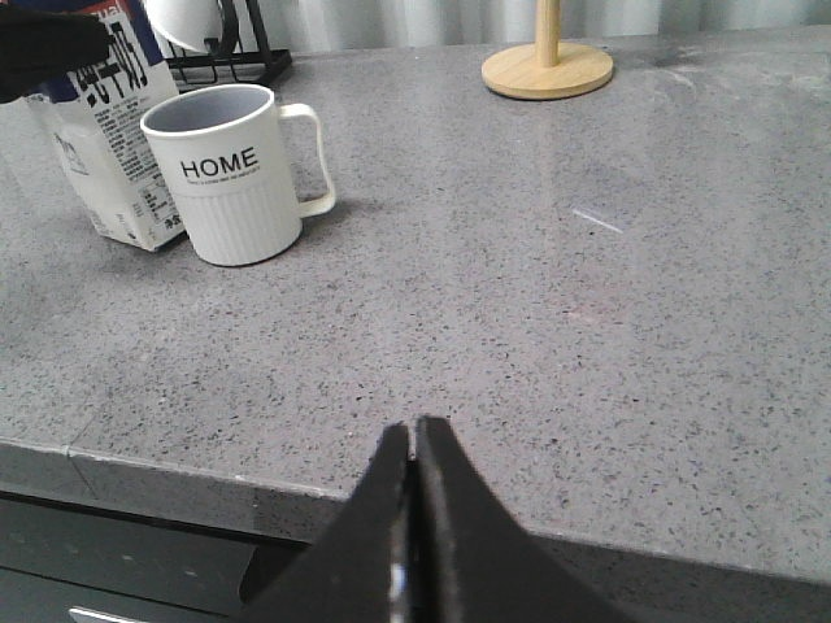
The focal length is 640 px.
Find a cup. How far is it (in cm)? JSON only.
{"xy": [214, 139], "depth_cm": 37.1}
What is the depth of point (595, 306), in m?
0.350
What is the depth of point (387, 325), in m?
0.360
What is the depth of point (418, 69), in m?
0.721
